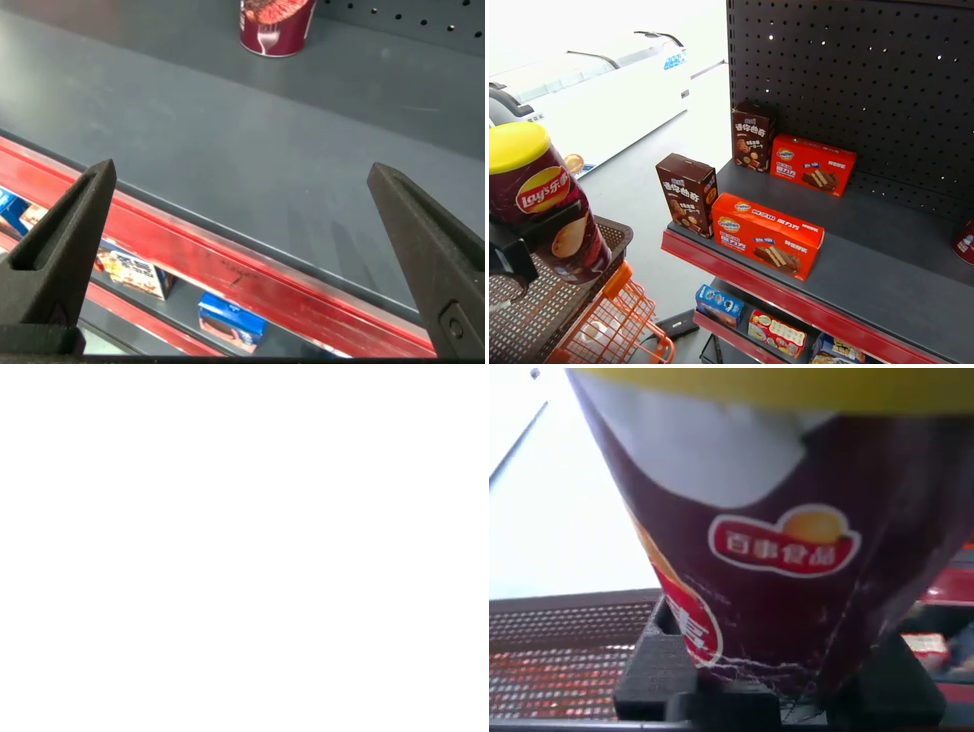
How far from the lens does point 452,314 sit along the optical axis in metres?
0.083

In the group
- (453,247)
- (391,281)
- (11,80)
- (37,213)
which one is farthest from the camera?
(37,213)

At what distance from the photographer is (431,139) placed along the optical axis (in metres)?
0.295

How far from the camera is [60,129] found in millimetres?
264

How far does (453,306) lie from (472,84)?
0.342 meters

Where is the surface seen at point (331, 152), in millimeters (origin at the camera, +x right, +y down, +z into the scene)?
(71, -24, 276)

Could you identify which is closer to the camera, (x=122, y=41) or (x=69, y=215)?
(x=69, y=215)

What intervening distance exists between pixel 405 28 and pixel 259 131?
0.237m

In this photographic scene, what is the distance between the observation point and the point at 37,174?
0.256 m

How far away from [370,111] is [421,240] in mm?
236

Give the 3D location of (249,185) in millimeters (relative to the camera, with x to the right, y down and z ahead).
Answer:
(4, 3, 249)

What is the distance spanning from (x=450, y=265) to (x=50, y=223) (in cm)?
10.3

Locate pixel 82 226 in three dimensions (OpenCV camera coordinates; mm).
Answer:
(-45, 13, 90)

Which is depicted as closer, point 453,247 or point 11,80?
point 453,247

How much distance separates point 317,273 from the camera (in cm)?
21.7

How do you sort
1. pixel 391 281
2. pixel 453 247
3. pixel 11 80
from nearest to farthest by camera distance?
pixel 453 247 < pixel 391 281 < pixel 11 80

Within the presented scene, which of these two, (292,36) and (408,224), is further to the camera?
(292,36)

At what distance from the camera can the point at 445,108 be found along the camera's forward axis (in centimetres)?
32.1

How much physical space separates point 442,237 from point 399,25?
0.372m

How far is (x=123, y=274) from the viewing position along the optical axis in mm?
555

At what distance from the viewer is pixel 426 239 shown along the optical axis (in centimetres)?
9.4

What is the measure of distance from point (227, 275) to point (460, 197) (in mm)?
187

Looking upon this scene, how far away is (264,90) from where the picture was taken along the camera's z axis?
31.2cm
